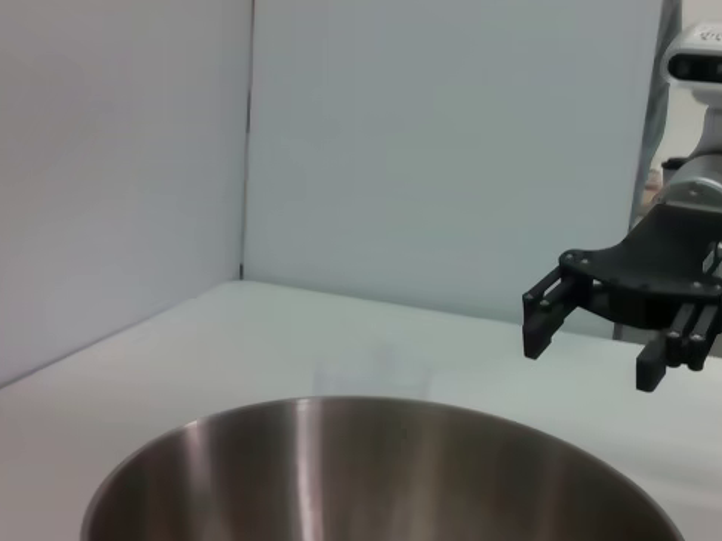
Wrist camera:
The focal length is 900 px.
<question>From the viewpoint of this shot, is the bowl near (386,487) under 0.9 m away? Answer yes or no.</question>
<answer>yes</answer>
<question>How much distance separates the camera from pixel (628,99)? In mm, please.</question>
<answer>840</answer>
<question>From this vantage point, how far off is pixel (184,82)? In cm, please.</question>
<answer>82.6</answer>
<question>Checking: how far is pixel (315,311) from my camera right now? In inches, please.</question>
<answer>34.8</answer>
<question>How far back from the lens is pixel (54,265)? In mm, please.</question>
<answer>689</answer>
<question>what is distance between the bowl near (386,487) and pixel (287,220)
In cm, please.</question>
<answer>56.0</answer>
